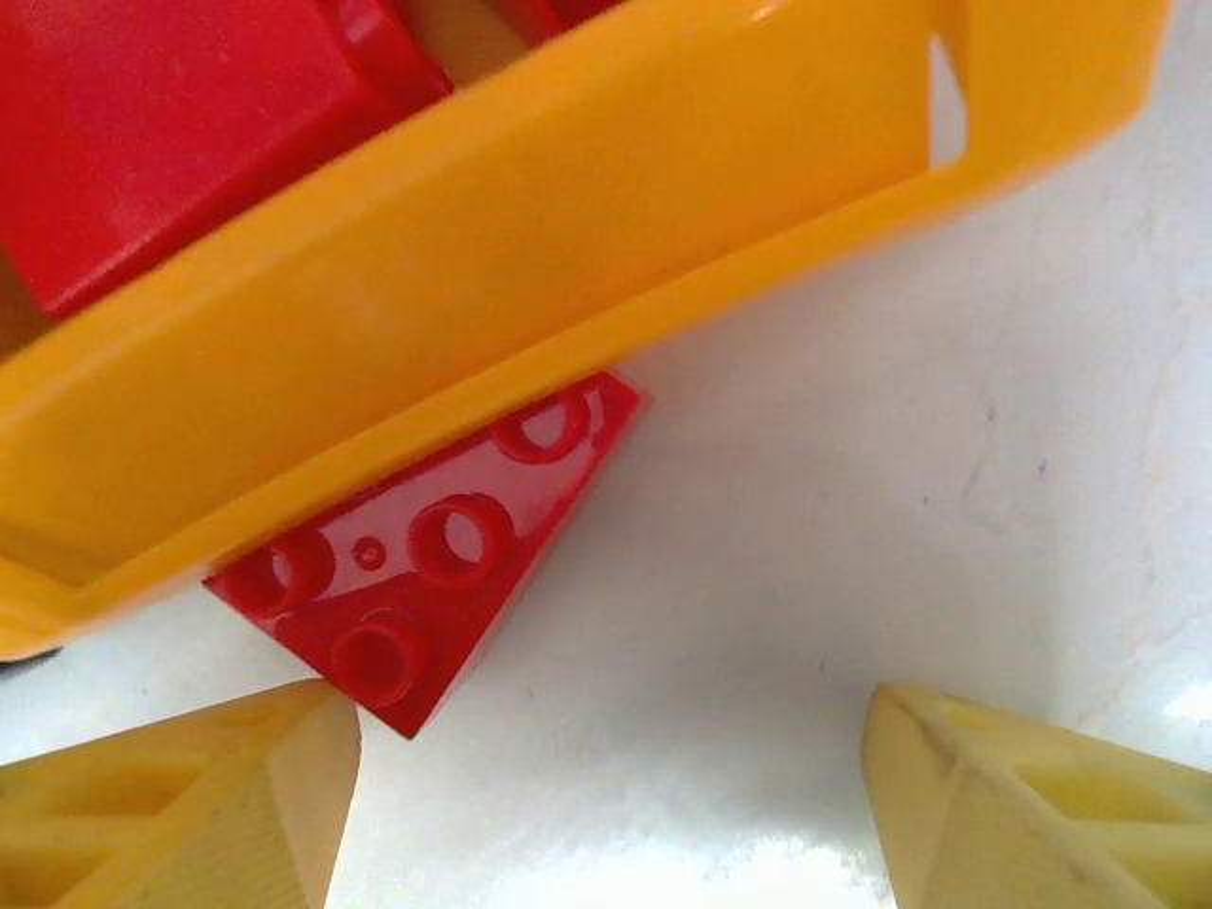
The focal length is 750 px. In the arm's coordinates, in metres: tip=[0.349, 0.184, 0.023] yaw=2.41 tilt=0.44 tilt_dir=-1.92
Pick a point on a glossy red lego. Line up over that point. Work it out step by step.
Glossy red lego: at (158, 114)
Spot straight below the gripper: (621, 700)
Error right in the picture ≈ -0.037 m
Error up in the picture ≈ 0.065 m
Picture right, in the arm's axes = (cos(yaw), sin(yaw)) = (cos(2.41), sin(2.41)) = (-0.744, 0.668)
Picture up, in the arm's axes = (-sin(yaw), cos(yaw)) = (-0.668, -0.744)
Move = error right × picture right + error up × picture up = -0.037 × (-0.744, 0.668) + 0.065 × (-0.668, -0.744) = (-0.016, -0.073) m
New position = tip + move = (0.349, 0.184) + (-0.016, -0.073) = (0.333, 0.111) m
Distance to move = √((-0.016)² + (-0.073)²) = 0.075 m
Lined up before the move (within 0.02 m)? 0.075 ≥ 0.02, so no
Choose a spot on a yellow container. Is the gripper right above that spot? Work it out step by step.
Yellow container: at (675, 160)
Spot straight below the gripper: (621, 700)
Error right in the picture ≈ 0.010 m
Error up in the picture ≈ 0.058 m
Picture right, in the arm's axes = (cos(yaw), sin(yaw)) = (cos(2.41), sin(2.41)) = (-0.744, 0.668)
Picture up, in the arm's axes = (-sin(yaw), cos(yaw)) = (-0.668, -0.744)
Move = error right × picture right + error up × picture up = 0.010 × (-0.744, 0.668) + 0.058 × (-0.668, -0.744) = (-0.046, -0.036) m
New position = tip + move = (0.349, 0.184) + (-0.046, -0.036) = (0.303, 0.148) m
Distance to move = √((-0.046)² + (-0.036)²) = 0.058 m
Lined up (within 0.02 m)? 0.058 ≥ 0.02, so no
